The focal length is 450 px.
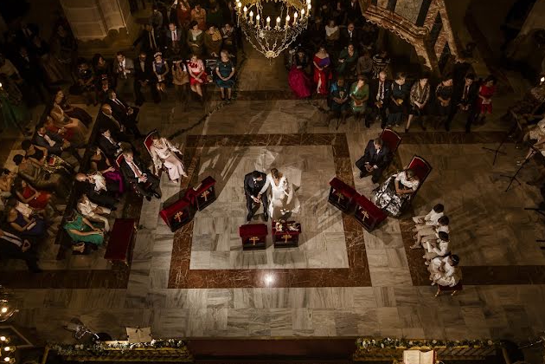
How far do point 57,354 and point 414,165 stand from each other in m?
7.12

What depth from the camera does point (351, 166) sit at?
997cm

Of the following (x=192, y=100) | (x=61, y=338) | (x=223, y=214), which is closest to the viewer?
(x=61, y=338)

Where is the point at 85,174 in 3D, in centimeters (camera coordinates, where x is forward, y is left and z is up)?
(831, 353, 14)

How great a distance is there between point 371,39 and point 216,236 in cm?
674

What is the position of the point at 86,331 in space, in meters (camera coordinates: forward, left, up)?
(7.27, 3.04, -2.42)

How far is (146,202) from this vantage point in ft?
30.8

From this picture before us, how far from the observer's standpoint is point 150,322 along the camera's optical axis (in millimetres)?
7776

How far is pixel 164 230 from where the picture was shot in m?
8.91

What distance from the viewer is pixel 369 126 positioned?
10734mm

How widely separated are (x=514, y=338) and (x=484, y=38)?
881 centimetres

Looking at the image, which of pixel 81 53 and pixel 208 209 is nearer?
pixel 208 209

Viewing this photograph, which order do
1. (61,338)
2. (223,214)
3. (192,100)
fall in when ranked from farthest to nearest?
(192,100) > (223,214) > (61,338)

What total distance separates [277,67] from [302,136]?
107 inches

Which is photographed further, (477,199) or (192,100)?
(192,100)

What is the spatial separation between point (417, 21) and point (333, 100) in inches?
101

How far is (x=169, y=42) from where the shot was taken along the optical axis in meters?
11.7

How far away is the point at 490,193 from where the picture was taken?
948 centimetres

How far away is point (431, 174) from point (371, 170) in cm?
140

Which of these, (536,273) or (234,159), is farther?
(234,159)

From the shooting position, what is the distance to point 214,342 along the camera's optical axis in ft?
22.9

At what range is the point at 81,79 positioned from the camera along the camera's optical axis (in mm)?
10679

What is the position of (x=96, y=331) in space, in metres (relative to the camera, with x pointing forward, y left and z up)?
(7.69, 3.03, -2.56)
